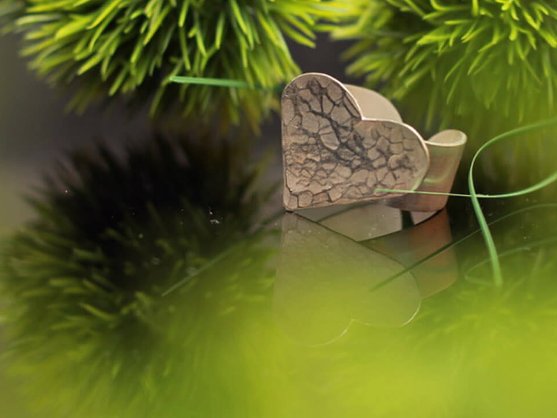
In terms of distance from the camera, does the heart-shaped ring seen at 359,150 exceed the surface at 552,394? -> yes
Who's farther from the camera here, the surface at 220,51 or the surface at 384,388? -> surface at 220,51
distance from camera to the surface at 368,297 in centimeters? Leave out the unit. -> 13.1
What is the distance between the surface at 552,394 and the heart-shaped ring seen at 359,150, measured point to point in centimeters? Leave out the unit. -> 4.4
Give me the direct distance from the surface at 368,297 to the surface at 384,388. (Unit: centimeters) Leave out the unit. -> 1.7
